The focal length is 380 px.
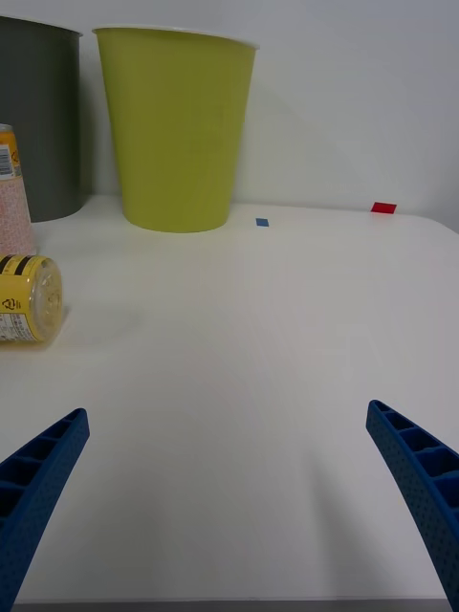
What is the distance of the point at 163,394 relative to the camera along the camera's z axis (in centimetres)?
25.3

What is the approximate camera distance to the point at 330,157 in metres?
0.639

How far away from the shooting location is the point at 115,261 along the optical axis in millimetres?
424

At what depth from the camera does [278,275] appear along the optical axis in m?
0.425

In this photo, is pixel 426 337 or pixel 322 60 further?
pixel 322 60

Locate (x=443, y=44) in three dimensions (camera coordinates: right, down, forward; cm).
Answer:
(32.0, -39.1, 55.4)

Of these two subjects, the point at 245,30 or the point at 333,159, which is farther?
the point at 333,159

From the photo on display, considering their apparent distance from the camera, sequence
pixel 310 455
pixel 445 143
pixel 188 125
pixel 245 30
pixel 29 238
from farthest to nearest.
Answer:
1. pixel 445 143
2. pixel 245 30
3. pixel 188 125
4. pixel 29 238
5. pixel 310 455

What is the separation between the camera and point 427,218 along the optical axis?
2.260 feet

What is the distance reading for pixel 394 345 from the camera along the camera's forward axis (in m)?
0.324

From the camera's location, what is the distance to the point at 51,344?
0.946 ft

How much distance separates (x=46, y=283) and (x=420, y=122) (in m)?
0.631

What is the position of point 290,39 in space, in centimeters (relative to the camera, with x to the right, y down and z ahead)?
(9.1, -39.1, 54.4)

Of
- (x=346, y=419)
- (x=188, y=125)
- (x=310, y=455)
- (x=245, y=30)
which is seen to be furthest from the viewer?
(x=245, y=30)

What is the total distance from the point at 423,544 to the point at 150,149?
18.03 inches

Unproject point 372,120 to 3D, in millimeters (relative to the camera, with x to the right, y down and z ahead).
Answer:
(236, -306, 608)

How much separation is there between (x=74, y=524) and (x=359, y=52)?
2.206ft

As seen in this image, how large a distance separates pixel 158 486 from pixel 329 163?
60.3 centimetres

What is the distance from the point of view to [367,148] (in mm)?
632

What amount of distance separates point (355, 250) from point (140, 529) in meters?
0.444

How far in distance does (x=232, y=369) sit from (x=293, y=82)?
50.1cm

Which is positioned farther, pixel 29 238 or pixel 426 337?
pixel 29 238

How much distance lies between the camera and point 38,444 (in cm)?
12.2
